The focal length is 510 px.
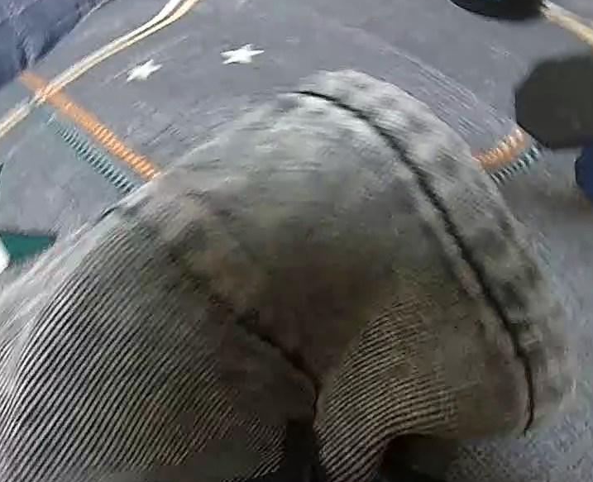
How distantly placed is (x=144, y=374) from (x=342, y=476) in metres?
0.04

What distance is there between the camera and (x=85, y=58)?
0.855ft

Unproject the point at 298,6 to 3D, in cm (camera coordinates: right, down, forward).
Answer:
(-0.1, -12.7, 25.4)

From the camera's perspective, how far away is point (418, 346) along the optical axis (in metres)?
0.10

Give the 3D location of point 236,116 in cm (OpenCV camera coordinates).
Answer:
(-2.5, -5.1, 20.3)

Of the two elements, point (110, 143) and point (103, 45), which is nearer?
point (110, 143)

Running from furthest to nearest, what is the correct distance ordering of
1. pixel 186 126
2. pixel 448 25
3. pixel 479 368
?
pixel 448 25
pixel 186 126
pixel 479 368

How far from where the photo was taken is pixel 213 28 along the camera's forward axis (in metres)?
0.25

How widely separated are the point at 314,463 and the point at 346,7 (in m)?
0.23

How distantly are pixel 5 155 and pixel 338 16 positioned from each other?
0.586 feet

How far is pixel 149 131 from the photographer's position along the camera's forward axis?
20.5 cm

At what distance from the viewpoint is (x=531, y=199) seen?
0.17 m

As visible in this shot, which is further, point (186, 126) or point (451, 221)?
point (186, 126)

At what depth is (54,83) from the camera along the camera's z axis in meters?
0.25

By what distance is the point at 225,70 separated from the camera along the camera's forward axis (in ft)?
0.73

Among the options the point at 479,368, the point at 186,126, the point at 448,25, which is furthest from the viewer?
the point at 448,25

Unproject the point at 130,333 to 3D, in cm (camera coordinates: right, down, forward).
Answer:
(-3.2, 1.7, 9.3)

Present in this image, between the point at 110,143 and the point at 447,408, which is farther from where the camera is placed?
the point at 110,143

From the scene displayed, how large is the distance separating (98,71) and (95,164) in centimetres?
7.8

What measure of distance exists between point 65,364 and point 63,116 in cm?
17.3

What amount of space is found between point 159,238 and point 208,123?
11.3 cm

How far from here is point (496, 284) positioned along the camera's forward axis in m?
0.10

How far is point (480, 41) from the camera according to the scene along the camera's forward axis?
22.8 cm
